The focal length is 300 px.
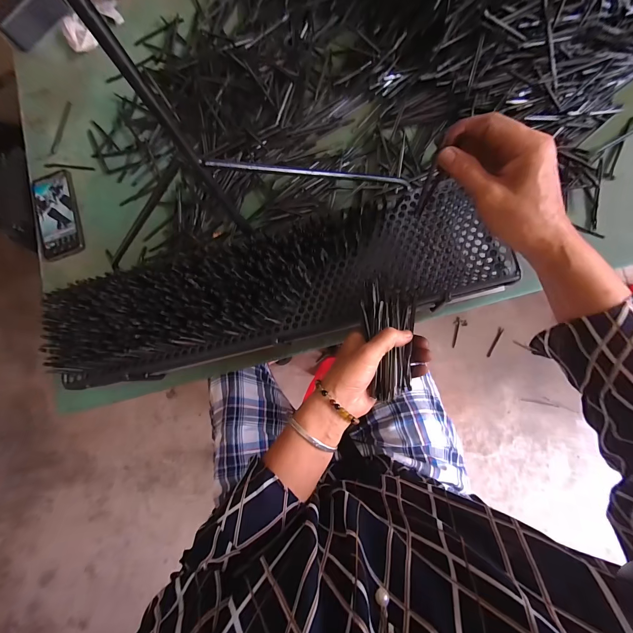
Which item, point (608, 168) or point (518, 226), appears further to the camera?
point (608, 168)

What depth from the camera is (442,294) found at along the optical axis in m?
0.355

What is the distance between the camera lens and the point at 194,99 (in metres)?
0.519

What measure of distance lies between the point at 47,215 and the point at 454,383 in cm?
114.3

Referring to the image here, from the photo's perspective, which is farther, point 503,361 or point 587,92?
point 503,361

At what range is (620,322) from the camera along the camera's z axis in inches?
9.11

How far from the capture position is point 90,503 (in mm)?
1143

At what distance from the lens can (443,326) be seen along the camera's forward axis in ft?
3.374

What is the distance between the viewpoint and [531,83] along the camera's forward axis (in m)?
0.425

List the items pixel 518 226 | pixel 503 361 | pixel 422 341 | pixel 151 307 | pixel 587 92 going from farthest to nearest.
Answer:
pixel 503 361 → pixel 587 92 → pixel 151 307 → pixel 422 341 → pixel 518 226

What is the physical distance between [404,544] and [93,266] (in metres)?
0.640

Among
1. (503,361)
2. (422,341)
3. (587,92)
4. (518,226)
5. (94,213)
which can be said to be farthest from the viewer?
(503,361)

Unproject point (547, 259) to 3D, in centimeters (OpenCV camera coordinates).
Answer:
(19.1, -4.7, 24.5)

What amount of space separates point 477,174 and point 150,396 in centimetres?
126.5

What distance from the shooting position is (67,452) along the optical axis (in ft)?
4.055

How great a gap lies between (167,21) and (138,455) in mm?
1312

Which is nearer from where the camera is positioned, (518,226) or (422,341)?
(518,226)

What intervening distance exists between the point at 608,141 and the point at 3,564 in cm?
228.3

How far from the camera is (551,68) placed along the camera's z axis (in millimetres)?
415

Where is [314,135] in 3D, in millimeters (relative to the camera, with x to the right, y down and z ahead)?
(-4, -301, 493)

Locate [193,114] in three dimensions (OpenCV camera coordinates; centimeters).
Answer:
(-21.6, -35.5, 52.1)

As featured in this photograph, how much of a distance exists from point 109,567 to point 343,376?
149.0 centimetres

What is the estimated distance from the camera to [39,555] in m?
1.186
